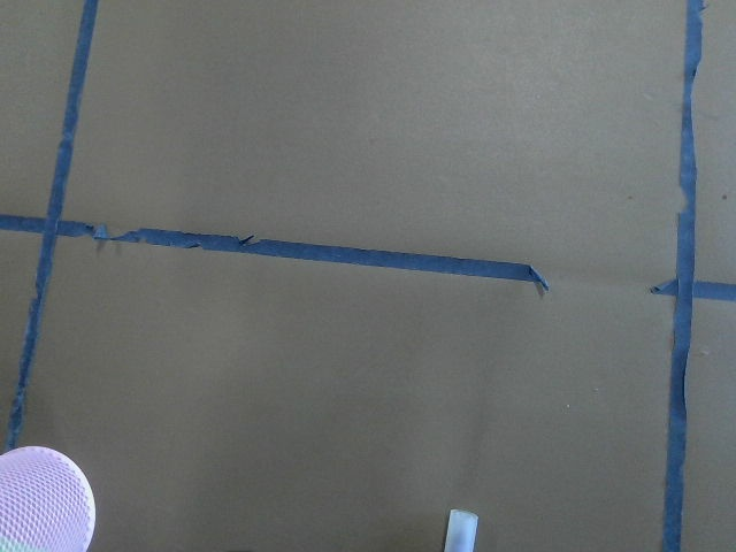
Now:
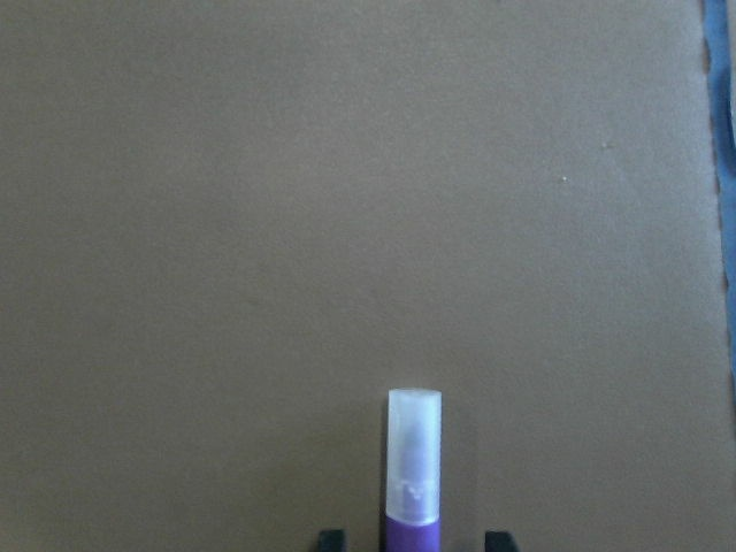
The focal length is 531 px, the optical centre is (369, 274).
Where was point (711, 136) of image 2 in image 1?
[669, 391]
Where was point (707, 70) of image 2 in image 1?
[672, 349]
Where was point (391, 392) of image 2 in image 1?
[451, 510]
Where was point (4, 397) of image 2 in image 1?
[266, 476]
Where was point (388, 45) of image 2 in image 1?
[474, 320]
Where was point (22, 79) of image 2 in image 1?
[294, 323]
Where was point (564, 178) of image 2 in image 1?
[568, 406]
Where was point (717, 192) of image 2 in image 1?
[667, 426]
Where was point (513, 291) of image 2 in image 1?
[528, 466]
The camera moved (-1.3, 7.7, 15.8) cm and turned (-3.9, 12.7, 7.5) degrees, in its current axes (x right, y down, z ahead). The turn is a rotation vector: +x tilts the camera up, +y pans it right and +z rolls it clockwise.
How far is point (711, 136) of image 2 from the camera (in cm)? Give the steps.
Same point in image 1: (669, 391)
Lens distortion: small
Without the rotation = (669, 391) rotated by (3.9, -12.7, -7.5) degrees = (536, 316)
Shift in y = 316 - 136 = 180 px
Pixels from centre = 316 - 274 = 42 px
Depth = (focal length * move down - pixels from centre * move ahead) / shift = (531 * 7.7 - 42 * 15.8) / 180 = (4088.7 - 663.6) / 180 = 3425.1 / 180 = 19.0 cm
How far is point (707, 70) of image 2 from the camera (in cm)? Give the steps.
Same point in image 1: (672, 349)
Lens distortion: small
Without the rotation = (672, 349) rotated by (3.9, -12.7, -7.5) degrees = (535, 278)
Shift in y = 278 - 70 = 208 px
Pixels from centre = 278 - 274 = 4 px
Depth = (focal length * move down - pixels from centre * move ahead) / shift = (531 * 7.7 - 4 * 15.8) / 208 = (4088.7 - 63.2) / 208 = 4025.5 / 208 = 19.4 cm
